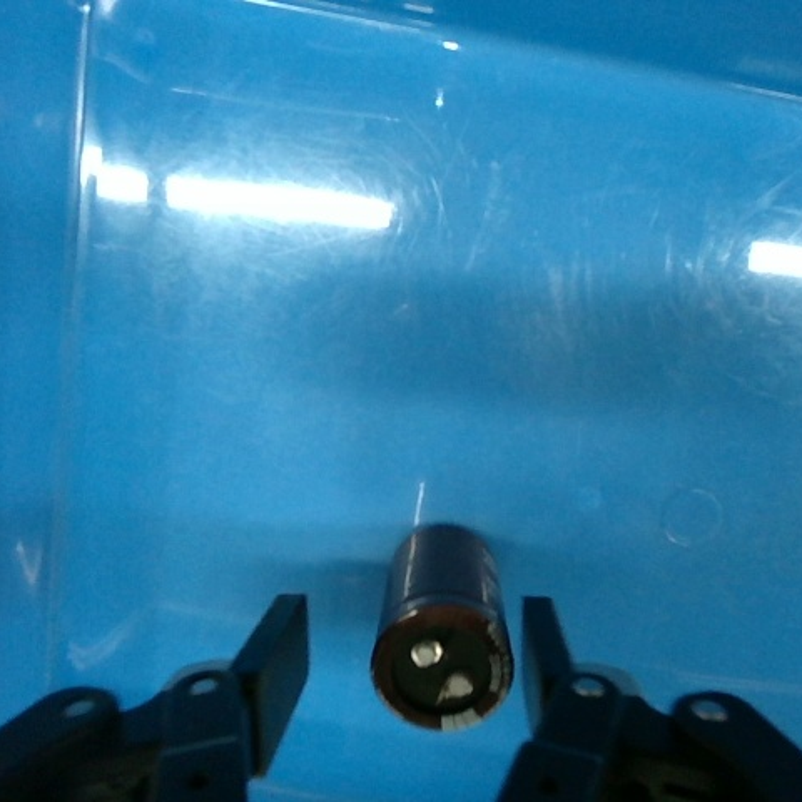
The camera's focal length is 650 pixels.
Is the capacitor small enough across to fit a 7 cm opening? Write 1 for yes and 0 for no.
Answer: 1
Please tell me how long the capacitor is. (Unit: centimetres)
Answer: Estimated 5.2 cm.
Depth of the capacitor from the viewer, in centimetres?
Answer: That's 13.5 cm.
